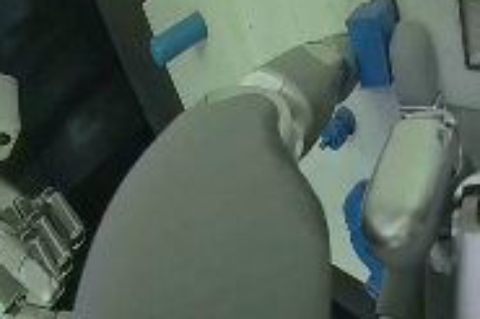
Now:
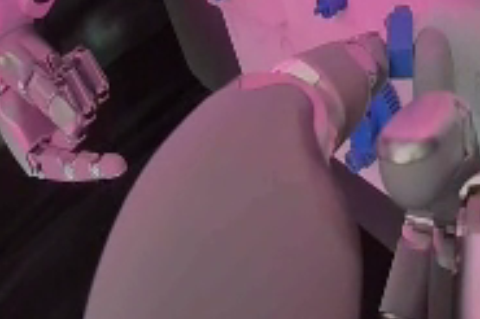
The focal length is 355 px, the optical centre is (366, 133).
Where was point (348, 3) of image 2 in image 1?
[357, 128]
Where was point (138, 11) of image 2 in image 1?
[118, 117]
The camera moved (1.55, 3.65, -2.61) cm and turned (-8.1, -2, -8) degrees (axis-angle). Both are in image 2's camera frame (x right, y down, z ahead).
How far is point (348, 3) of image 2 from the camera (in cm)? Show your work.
Match in image 1: (357, 128)
Lens distortion: too large to triangulate
Depth by eye ~ 21.3 cm
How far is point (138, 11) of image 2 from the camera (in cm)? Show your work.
Match in image 1: (118, 117)
Lens distortion: too large to triangulate
Depth by eye ~ 100.8 cm
